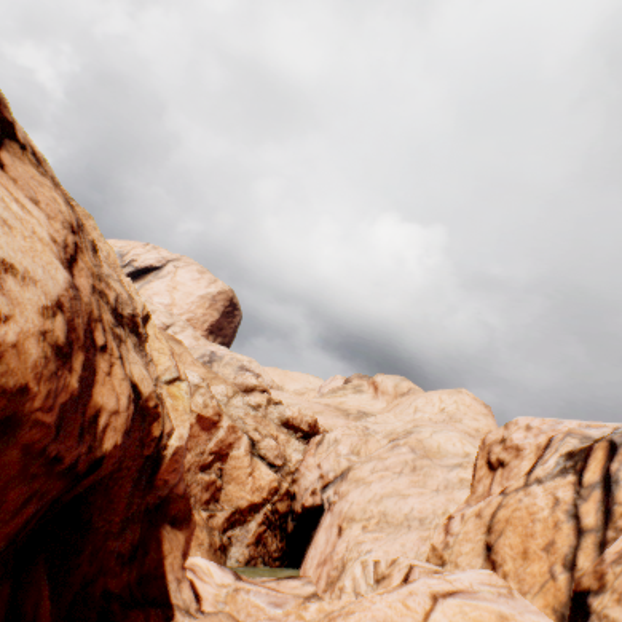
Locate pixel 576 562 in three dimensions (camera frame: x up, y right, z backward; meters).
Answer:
(-7.50, 8.02, -14.93)

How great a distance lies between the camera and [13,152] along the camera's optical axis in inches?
348

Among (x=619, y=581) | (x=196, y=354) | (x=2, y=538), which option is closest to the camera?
(x=2, y=538)

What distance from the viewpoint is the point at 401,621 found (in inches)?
617

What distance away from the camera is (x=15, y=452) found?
608cm

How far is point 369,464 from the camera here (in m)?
29.7

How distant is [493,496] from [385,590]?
576 centimetres

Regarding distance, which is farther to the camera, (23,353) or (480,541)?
(480,541)

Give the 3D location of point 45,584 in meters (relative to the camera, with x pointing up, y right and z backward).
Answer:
(-4.08, -3.91, -8.41)

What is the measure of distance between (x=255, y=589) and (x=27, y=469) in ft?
64.3

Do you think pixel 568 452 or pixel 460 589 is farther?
pixel 568 452

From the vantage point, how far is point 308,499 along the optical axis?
32258 millimetres

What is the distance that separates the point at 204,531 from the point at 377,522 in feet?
37.3

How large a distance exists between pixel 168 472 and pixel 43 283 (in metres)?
9.12

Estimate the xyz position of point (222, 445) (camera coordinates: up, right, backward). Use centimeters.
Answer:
(-817, -517, -3261)

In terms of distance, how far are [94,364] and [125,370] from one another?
139 cm

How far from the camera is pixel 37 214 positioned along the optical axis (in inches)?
318

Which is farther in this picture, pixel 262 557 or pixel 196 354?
pixel 196 354

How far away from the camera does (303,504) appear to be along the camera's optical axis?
3273 centimetres

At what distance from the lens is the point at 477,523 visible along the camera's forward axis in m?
20.1

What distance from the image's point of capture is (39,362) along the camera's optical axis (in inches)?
241

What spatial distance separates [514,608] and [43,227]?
638 inches

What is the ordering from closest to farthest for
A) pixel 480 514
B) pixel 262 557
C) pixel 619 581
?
pixel 619 581 < pixel 480 514 < pixel 262 557
